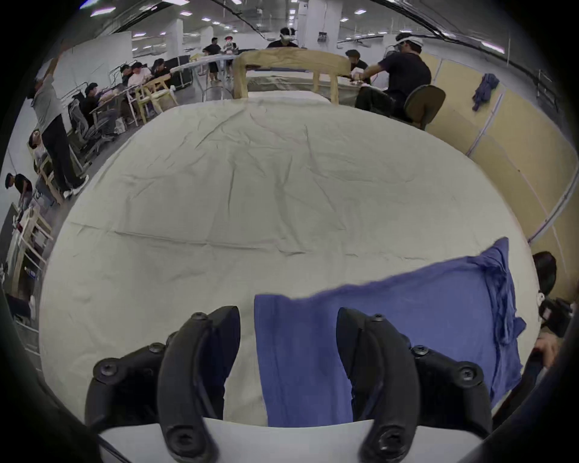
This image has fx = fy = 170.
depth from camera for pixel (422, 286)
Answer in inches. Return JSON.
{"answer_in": 6.8}
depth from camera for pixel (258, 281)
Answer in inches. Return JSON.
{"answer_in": 6.7}
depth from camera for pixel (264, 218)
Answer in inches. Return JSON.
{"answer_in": 8.4}
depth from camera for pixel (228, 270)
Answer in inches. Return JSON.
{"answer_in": 6.8}
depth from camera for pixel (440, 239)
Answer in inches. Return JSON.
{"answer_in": 8.7}
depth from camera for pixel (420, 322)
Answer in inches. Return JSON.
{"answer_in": 5.8}
